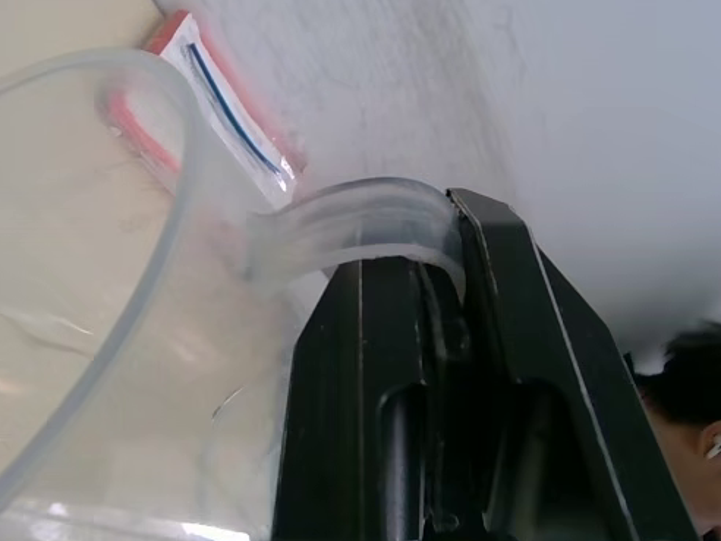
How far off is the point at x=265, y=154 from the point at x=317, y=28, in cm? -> 14.2 cm
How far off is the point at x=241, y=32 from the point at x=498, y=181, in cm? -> 34.4 cm
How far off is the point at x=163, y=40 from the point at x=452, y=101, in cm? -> 30.2 cm
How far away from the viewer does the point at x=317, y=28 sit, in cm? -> 56.1 cm
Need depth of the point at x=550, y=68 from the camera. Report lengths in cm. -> 59.6 cm
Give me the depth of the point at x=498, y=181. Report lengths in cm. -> 70.1 cm
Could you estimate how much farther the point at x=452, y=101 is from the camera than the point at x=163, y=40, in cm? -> 12.6 cm
